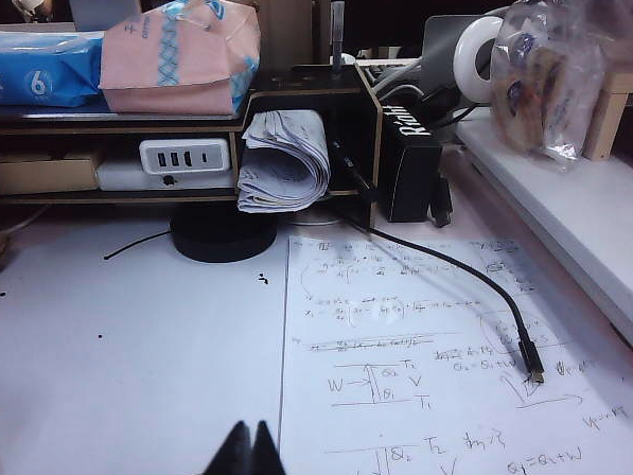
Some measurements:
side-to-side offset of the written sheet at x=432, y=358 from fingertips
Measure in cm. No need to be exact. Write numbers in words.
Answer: Right nine centimetres
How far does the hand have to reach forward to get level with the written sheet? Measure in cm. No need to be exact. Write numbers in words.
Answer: Seventeen centimetres
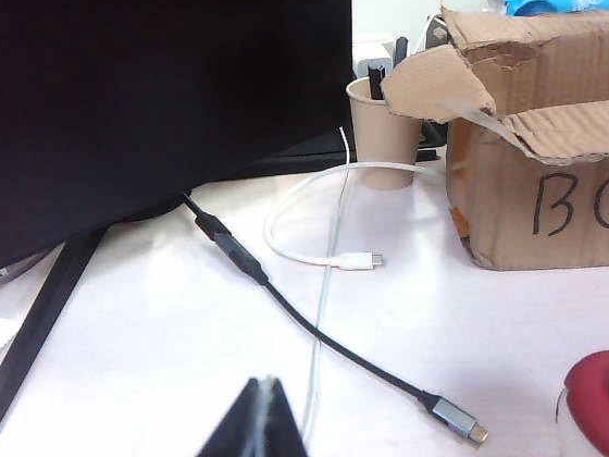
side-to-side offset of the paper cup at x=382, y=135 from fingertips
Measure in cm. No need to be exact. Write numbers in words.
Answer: Right seven centimetres
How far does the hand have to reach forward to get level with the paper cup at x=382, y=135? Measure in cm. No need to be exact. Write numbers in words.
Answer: Thirty-six centimetres
